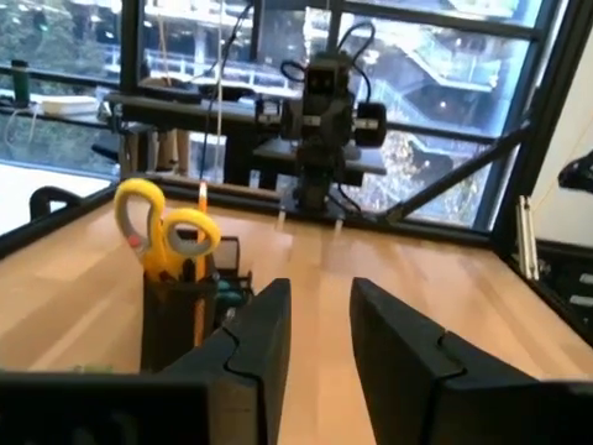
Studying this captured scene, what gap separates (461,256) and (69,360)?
61.8 cm

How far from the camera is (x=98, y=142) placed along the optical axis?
2.967 meters

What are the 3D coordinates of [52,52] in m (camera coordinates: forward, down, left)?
(3.023, -1.312, 1.886)

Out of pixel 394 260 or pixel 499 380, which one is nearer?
pixel 499 380

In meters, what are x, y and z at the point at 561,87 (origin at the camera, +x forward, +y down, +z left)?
(0.645, -0.215, -0.420)

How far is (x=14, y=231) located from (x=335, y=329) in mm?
424

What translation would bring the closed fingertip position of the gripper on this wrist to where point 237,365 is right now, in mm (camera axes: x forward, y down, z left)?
(-49, 1, 16)

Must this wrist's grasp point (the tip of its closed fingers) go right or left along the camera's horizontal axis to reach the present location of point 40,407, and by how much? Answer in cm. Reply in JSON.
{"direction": "left", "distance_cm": 3.0}

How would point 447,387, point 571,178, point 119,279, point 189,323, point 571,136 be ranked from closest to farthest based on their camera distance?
1. point 447,387
2. point 189,323
3. point 119,279
4. point 571,178
5. point 571,136

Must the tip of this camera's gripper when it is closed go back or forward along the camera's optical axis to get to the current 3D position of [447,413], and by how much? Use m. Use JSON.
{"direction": "back", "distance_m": 0.054}

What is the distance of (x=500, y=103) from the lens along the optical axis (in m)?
3.107

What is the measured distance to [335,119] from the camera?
0.556 m

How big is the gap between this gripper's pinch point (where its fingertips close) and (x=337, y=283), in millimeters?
436

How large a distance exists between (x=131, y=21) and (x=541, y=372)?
1.183m

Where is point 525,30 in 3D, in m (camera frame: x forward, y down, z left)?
(2.944, -1.395, -1.662)

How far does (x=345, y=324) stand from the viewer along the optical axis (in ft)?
1.468

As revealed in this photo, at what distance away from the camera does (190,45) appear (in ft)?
9.879

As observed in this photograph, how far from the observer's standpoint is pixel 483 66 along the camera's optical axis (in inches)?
119.06

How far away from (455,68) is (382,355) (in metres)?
3.377

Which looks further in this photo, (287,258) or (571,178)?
(571,178)

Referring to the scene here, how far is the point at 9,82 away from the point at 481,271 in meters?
2.757

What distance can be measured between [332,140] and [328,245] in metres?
0.185

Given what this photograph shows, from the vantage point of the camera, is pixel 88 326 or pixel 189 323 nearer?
pixel 189 323

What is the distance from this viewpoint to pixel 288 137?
578mm

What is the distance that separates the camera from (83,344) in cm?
35.0

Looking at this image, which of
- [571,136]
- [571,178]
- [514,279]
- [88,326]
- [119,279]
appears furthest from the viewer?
[571,136]

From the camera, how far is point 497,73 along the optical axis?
9.991 feet
